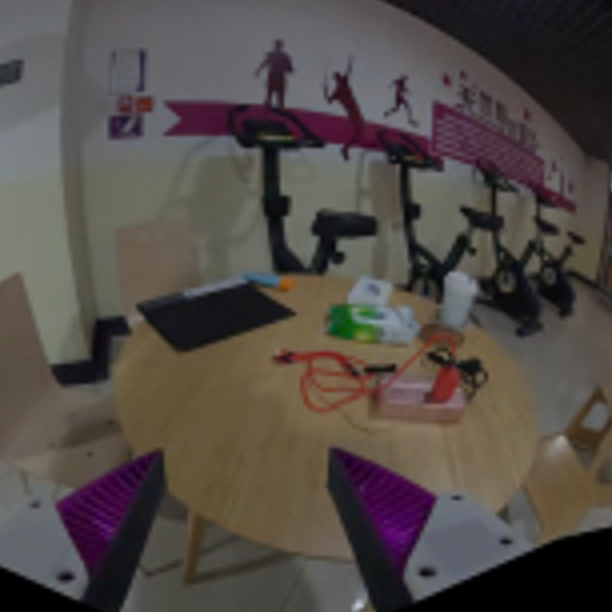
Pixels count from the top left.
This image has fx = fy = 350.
Input: the spot at 102,462 vs the round wooden table at 222,418, which is further away
Use a full sentence.
Output: Between the spot at 102,462 and the round wooden table at 222,418, the object deeper in the scene is the spot at 102,462.
Input: Does the spot at 522,258 lie farther from the camera than the spot at 486,230? Reply YES or NO.
Output: YES
Input: Measure how far the spot at 2,130 and the round wooden table at 222,418 are from each other. Use a full sentence.
Output: distance from the spot at 2,130 to the round wooden table at 222,418 is roughly 1.58 m
